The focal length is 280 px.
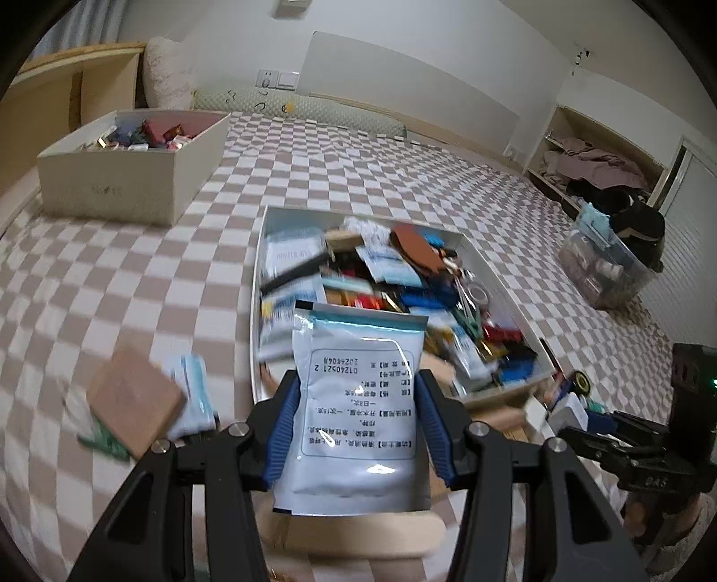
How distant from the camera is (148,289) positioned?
0.23 m

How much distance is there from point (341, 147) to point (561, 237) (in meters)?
0.86

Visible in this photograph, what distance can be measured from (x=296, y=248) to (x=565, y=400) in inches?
12.58

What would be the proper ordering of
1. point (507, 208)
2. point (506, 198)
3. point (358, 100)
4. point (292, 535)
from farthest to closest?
1. point (358, 100)
2. point (506, 198)
3. point (507, 208)
4. point (292, 535)

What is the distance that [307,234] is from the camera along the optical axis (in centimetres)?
33.1

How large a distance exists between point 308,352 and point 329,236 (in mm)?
223

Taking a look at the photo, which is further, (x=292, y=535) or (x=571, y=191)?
(x=571, y=191)

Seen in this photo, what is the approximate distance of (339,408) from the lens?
109mm

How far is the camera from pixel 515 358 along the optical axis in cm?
26.7

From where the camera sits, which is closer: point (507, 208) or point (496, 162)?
point (507, 208)

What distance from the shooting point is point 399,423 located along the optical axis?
0.11 metres

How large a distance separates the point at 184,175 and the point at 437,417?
0.40 meters

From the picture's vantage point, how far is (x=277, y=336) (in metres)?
0.22

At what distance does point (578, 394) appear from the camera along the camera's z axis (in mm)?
285

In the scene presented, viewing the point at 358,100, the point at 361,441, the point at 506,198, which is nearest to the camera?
the point at 361,441

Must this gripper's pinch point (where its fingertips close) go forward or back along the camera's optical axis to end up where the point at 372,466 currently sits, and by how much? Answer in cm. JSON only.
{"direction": "back", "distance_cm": 3.6}

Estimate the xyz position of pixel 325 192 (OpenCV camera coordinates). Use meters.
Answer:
(-0.058, -0.215, 0.485)

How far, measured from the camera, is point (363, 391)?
113 millimetres

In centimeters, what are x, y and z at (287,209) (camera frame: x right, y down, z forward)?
(-8.8, -12.5, 33.2)

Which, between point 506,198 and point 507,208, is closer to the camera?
point 507,208

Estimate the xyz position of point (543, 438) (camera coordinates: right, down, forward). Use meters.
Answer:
(0.219, 0.154, 0.238)

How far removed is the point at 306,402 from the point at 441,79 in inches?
56.07

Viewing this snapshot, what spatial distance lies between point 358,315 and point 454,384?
144 mm

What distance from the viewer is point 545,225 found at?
83.5 cm

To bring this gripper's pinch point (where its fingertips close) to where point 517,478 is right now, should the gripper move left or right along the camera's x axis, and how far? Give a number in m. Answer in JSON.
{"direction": "right", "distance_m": 0.048}

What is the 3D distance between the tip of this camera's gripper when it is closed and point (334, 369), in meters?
0.02

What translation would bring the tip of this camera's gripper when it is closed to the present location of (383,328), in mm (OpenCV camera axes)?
(14, -24, 3)
